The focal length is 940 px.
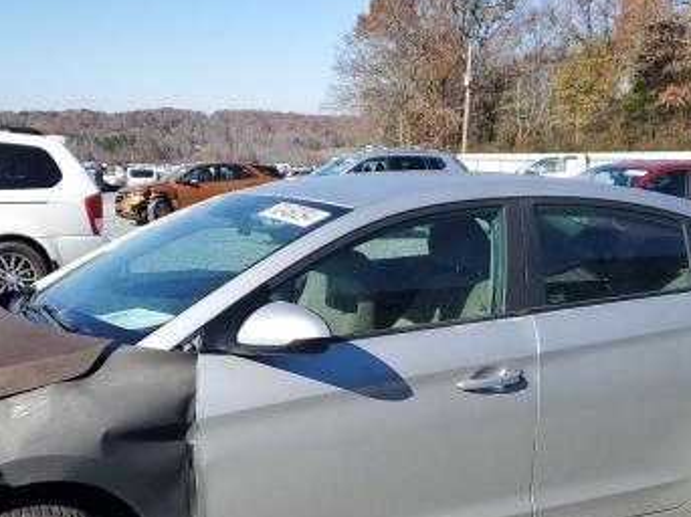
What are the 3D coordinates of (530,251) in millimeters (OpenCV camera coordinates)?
(664, -22, 3449)

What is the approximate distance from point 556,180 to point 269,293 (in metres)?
1.44

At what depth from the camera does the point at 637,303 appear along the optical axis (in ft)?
11.7

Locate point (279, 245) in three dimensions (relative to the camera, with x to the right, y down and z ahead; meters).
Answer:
(-0.22, -0.04, 3.17)

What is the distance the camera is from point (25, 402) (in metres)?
2.59

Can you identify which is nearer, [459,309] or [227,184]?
[459,309]

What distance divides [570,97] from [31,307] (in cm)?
6446

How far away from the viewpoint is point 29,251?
363 inches

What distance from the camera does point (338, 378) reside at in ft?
9.62

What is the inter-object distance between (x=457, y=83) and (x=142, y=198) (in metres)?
47.2

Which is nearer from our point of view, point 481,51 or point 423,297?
point 423,297

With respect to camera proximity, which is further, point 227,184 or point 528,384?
point 227,184

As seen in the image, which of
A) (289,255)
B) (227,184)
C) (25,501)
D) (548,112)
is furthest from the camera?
(548,112)

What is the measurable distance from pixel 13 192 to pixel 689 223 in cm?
711

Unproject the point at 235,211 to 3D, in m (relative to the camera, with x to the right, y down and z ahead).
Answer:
(-0.44, -0.19, 3.72)

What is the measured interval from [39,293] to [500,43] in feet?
231

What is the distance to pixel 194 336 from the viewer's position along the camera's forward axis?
2.86m

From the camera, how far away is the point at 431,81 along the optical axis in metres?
69.4

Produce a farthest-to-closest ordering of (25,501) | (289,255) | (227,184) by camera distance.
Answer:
1. (227,184)
2. (289,255)
3. (25,501)

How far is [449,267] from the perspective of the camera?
11.0ft

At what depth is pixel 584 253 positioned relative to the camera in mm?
3562

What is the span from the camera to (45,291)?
371 cm

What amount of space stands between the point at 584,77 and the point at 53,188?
191 ft
